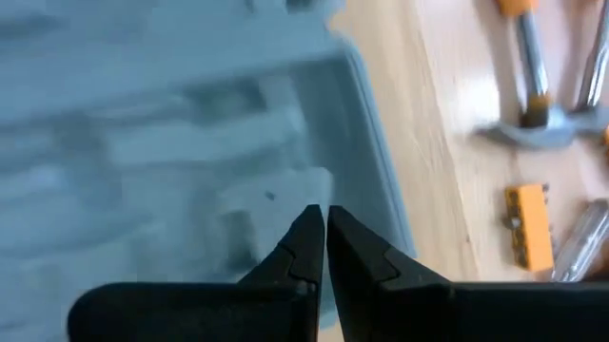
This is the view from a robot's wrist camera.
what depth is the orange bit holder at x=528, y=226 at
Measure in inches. around 7.0 in
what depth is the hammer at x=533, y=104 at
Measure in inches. around 7.1 in
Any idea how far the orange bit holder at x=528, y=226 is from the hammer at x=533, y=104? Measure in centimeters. around 7.1 cm
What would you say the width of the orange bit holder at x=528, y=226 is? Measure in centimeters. around 2.2 cm
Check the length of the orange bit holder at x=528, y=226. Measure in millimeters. around 50 mm
